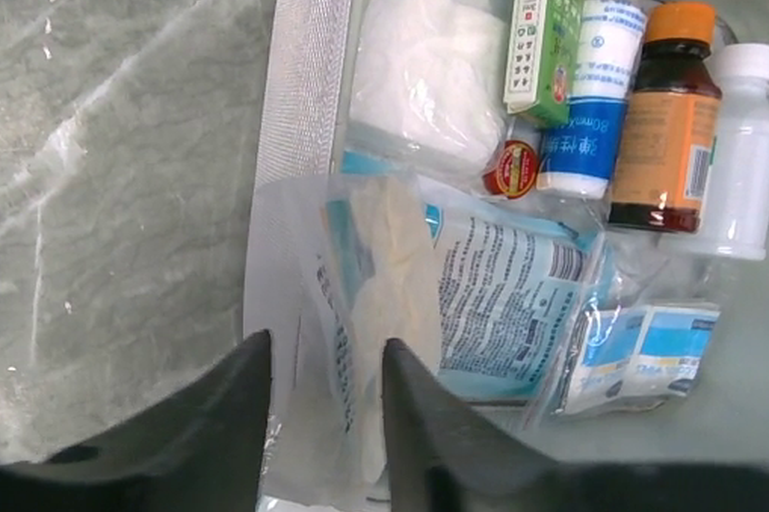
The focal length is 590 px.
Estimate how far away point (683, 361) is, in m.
0.300
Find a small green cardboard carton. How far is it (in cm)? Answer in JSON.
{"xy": [544, 27], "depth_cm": 22.3}
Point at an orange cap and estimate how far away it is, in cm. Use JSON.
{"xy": [676, 20], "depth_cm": 25.5}
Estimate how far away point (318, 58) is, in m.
0.168
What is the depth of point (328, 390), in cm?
16.1
